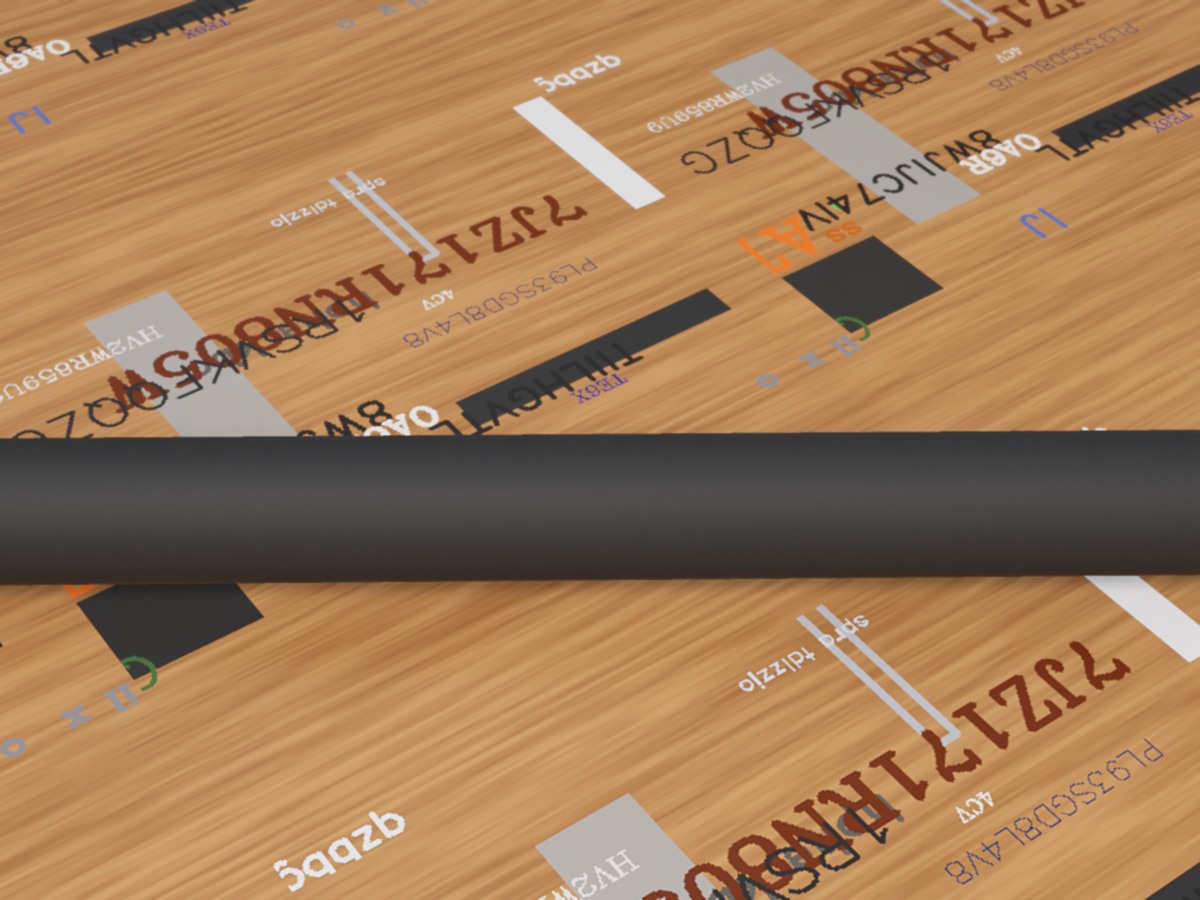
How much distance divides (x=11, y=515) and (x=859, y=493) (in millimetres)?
139

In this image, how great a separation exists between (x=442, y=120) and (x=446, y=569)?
0.148 meters

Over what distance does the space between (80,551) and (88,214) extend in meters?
0.116

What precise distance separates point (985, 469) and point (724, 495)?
0.143 ft

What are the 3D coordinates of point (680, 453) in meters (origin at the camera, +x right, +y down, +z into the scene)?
(0.013, 0.001, 0.368)

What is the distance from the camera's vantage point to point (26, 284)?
440mm

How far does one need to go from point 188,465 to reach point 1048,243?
18.8 cm

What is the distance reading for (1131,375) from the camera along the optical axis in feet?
1.386

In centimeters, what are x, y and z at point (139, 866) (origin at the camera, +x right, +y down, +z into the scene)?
(-7.0, 6.3, 33.6)

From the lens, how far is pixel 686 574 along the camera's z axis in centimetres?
37.1

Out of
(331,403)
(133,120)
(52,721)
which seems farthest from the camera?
(133,120)

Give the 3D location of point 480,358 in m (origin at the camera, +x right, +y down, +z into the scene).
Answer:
(-0.023, -0.018, 0.425)

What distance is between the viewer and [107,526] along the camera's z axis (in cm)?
36.2

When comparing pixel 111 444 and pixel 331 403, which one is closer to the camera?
pixel 111 444

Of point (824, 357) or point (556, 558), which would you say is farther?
point (824, 357)

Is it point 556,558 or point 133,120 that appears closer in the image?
point 556,558

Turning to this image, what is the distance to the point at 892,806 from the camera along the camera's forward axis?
0.346 meters

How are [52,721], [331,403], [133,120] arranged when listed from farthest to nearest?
[133,120] > [331,403] > [52,721]

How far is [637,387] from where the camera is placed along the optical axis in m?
0.419

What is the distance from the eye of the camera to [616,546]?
0.365 m

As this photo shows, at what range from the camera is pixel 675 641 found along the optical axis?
1.217 ft

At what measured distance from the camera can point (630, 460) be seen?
0.366m

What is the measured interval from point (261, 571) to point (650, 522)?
6.5 cm
